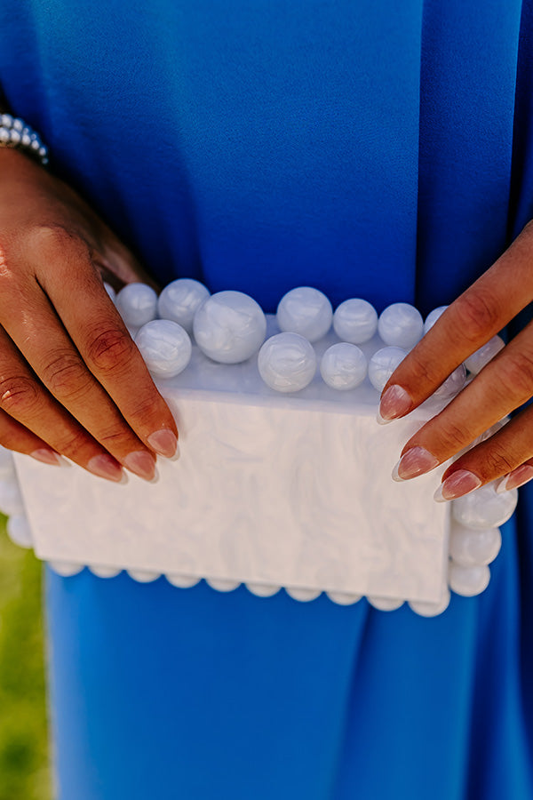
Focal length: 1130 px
From the lens, the small white bead @ (229, 327) is about 17.1 inches away.
Looking through the camera, the spot at pixel (36, 346) is about 16.6 inches away.
Going straight from the small white bead @ (229, 327) to the spot at pixel (36, 346) covers 2.9 inches.
The camera sees the spot at pixel (37, 392) at a depth of 16.9 inches.
